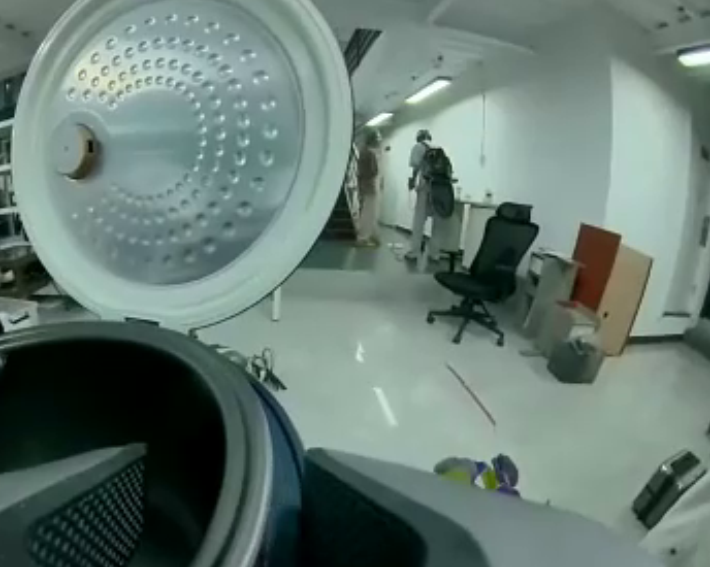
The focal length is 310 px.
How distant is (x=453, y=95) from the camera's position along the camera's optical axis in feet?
14.231

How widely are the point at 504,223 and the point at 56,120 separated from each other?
10.092ft

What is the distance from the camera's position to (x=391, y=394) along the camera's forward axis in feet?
6.006

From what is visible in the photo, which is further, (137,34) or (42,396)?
(137,34)

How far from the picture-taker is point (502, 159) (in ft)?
12.010

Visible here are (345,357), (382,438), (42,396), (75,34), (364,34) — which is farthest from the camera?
(364,34)

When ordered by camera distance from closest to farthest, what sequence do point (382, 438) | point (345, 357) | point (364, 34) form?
point (382, 438) → point (345, 357) → point (364, 34)

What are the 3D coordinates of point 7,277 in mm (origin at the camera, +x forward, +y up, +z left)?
(1755, 113, 3247)

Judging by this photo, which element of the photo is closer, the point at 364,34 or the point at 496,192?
the point at 496,192

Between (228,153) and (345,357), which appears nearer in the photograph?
(228,153)

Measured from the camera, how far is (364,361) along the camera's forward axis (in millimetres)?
2117

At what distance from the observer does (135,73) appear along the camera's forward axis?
0.160m

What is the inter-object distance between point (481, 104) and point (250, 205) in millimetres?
4607

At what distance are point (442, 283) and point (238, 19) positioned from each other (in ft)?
8.731

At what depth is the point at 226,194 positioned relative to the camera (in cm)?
18.7

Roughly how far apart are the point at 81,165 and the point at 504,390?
231.5 centimetres

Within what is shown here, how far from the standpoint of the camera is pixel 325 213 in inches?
7.14

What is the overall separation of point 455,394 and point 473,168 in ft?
10.470

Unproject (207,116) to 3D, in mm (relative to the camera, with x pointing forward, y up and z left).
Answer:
(174, 111, 87)

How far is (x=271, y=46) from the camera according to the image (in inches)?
6.43

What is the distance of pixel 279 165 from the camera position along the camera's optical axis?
183mm

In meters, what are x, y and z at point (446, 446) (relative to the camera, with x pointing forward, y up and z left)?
(1.512, -0.777, -0.491)

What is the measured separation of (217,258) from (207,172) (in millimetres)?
59
